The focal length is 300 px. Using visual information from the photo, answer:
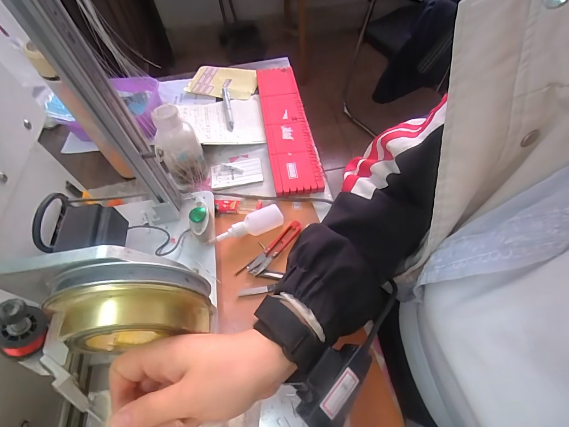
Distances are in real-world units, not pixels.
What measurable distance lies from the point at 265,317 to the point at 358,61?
1.355m

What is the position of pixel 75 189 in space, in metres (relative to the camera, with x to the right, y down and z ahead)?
(-0.280, -0.032, 0.400)

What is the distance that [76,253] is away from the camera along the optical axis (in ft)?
0.689

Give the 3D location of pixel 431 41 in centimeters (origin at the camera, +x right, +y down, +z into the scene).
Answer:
(45.5, -53.3, 91.8)

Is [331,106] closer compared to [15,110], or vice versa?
[15,110]

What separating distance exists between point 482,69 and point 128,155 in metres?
0.344

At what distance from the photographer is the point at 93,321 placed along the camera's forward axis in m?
0.200

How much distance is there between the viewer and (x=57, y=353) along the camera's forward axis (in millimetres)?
206

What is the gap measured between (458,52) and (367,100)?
4.690 ft

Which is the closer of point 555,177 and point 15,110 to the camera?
point 555,177

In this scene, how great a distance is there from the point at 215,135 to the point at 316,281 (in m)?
0.395

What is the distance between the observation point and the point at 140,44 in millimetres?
1596

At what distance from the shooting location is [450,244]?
234mm

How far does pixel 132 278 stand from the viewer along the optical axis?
0.209 meters

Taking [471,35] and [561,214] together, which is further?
[471,35]

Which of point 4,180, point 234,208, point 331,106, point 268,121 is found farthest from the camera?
point 331,106

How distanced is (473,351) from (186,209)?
39.2cm

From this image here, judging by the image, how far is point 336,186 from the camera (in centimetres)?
143.3

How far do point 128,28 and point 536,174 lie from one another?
178.3cm

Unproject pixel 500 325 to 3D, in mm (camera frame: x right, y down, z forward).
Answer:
(145, 75, 199)

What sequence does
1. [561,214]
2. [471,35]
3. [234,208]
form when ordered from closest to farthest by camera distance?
[561,214], [471,35], [234,208]

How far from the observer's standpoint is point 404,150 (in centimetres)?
26.3

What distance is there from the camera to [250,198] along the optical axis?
0.485 m
